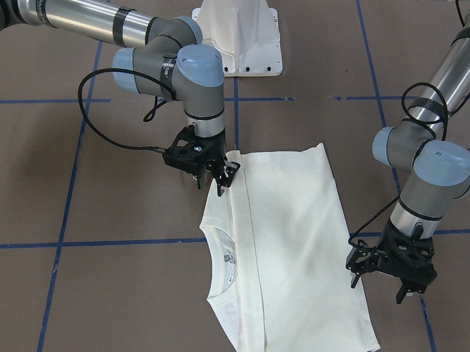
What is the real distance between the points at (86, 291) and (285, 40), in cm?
86.9
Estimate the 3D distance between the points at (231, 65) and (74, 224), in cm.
58.5
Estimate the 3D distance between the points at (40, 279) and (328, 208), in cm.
65.6
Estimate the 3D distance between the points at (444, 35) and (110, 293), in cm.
119.4
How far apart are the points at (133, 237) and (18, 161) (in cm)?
36.0
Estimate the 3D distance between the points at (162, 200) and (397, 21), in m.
0.92
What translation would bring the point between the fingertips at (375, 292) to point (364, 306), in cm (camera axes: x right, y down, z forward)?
-0.8, 4.4, 4.5
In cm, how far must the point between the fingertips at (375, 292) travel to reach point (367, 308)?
6.9
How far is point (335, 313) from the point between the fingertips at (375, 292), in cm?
9.4
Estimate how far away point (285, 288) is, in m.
0.78
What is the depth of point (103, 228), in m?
0.83
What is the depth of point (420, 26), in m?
1.14
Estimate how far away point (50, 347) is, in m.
0.72
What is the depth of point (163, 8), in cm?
112.8
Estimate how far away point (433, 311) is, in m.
0.78
